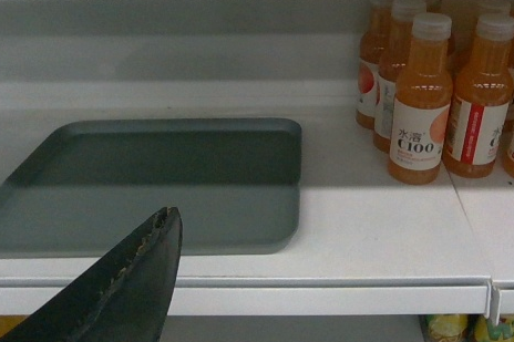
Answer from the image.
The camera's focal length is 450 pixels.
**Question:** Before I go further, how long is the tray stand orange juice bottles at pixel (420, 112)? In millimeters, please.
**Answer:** 201 millimeters end to end.

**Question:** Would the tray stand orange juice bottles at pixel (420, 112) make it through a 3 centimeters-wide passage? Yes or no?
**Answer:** no

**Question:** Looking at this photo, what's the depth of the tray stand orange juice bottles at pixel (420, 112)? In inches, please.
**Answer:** About 19.5 inches.

